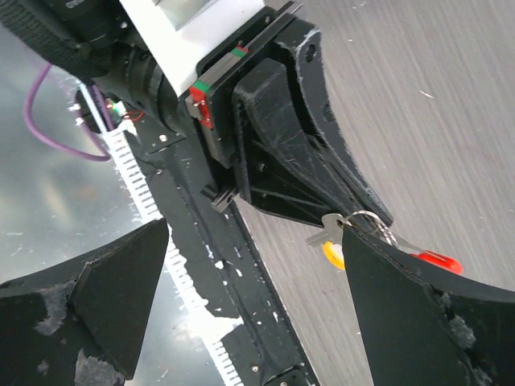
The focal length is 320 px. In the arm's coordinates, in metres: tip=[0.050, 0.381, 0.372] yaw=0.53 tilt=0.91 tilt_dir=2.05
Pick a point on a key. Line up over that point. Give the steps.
Key: pixel (325, 231)
Going straight down, the gripper lands at: (241, 211)
Gap right in the image ≈ 0.046 m
Gap up in the image ≈ -0.004 m
Image right, in the arm's axes = (cos(yaw), sin(yaw)) = (cos(0.53), sin(0.53)) = (0.863, 0.506)
Image up, in the arm's axes = (-sin(yaw), cos(yaw)) = (-0.506, 0.863)
Move = gap right × image right + gap up × image up = 0.046 × (0.863, 0.506) + (-0.004) × (-0.506, 0.863) = (0.042, 0.020) m
New position = tip + move = (0.050, 0.381) + (0.042, 0.020) = (0.092, 0.401) m
Length of the move = √(0.042² + 0.020²) = 0.047 m
Already lined up (within 0.02 m)? 0.047 ≥ 0.02, so no
